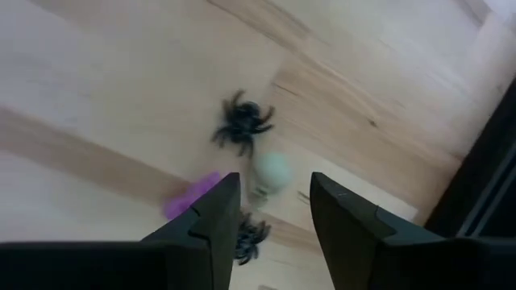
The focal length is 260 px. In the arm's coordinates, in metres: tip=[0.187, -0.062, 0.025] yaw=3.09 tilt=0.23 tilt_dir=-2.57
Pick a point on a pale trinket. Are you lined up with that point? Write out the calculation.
Pale trinket: pixel (270, 171)
Where the gripper would land: (261, 162)
Gap right in the image: about 0.005 m
Gap up in the image: about -0.006 m
Image right, in the arm's axes = (cos(yaw), sin(yaw)) = (cos(3.09), sin(3.09)) = (-0.999, 0.052)
Image up, in the arm's axes = (-sin(yaw), cos(yaw)) = (-0.052, -0.999)
Move = gap right * image right + gap up * image up = 0.005 * (-0.999, 0.052) + (-0.006) * (-0.052, -0.999) = (-0.005, 0.006) m
New position = tip + move = (0.187, -0.062) + (-0.005, 0.006) = (0.182, -0.056) m
Length of the move = sqrt((-0.005)^2 + 0.006^2) = 0.008 m
Lined up (within 0.02 m)? 0.008 < 0.02, so yes
